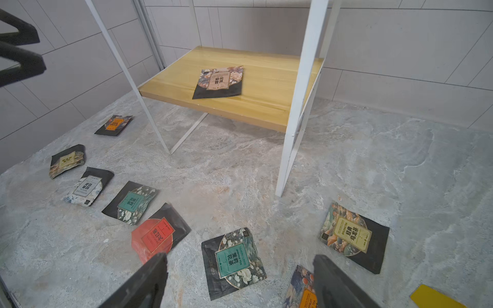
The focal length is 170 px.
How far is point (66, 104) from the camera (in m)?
0.588
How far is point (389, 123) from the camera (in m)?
0.436
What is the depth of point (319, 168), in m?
0.374
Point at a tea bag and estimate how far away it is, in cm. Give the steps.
Pixel: (219, 81)
Endpoints: (196, 84), (242, 80)
Apparent size = √((242 - 196)² + (84 - 80)²) = 46 px
Physical size ≈ 8.1 cm
Distance from the camera = focal length · physical size / apparent size = 170 · 8.1 / 46 = 29.9 cm
